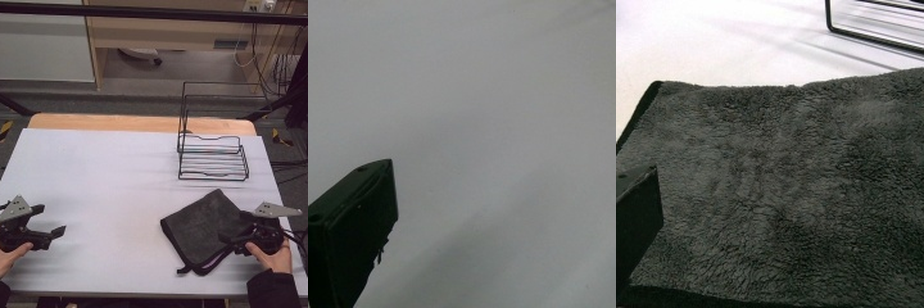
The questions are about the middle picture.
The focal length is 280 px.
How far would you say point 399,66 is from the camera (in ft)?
0.748

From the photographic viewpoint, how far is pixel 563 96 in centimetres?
20.7

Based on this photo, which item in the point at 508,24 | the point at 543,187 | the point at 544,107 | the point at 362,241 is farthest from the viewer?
the point at 508,24

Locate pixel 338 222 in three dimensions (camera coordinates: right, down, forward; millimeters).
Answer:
(-27, 15, 65)

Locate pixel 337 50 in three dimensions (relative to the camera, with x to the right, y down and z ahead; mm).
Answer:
(-103, -85, 240)

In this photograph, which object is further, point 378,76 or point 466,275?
point 378,76

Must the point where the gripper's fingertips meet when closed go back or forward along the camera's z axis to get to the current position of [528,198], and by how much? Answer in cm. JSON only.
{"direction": "forward", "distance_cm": 4.2}

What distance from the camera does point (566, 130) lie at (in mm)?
186

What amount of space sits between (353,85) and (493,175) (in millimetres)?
126

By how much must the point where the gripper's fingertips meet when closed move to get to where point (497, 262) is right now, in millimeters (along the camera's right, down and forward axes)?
(-3, 45, 21)

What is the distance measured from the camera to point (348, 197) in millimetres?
72

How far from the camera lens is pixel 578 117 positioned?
194 mm

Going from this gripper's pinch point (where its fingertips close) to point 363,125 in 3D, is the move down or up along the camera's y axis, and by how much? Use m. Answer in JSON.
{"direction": "up", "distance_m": 0.026}

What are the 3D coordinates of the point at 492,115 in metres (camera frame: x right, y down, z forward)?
(0.021, -0.026, 0.194)

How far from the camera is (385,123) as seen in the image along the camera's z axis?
190 mm

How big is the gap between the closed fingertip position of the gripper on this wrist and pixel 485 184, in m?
0.050

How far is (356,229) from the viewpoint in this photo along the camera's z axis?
7.2cm

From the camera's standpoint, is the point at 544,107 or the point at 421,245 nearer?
the point at 421,245

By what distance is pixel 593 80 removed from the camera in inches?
8.69

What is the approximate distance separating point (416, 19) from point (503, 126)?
157 mm

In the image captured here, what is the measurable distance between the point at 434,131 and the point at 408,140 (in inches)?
0.69

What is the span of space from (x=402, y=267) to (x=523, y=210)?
67 mm

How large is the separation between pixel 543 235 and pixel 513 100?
0.339 feet

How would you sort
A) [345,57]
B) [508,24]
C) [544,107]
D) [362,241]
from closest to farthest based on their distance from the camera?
[362,241]
[544,107]
[345,57]
[508,24]

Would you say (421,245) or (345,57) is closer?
(421,245)

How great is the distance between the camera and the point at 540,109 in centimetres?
19.8

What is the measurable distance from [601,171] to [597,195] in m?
0.019
